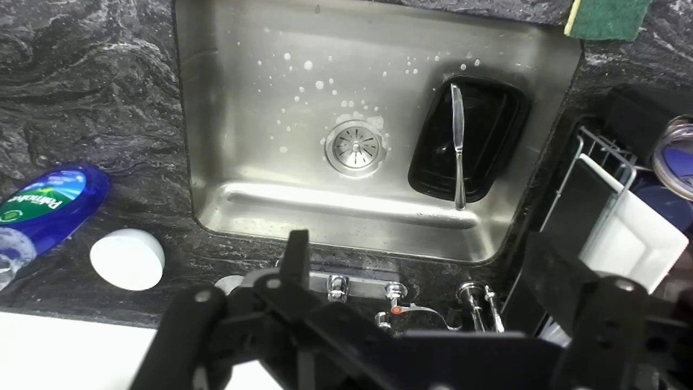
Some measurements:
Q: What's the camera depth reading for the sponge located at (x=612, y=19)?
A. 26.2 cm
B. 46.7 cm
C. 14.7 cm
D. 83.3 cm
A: B
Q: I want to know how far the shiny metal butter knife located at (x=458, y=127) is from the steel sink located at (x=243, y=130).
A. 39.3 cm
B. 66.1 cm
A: A
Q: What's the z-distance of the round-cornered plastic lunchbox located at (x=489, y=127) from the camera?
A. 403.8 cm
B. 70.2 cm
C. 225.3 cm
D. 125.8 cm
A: B
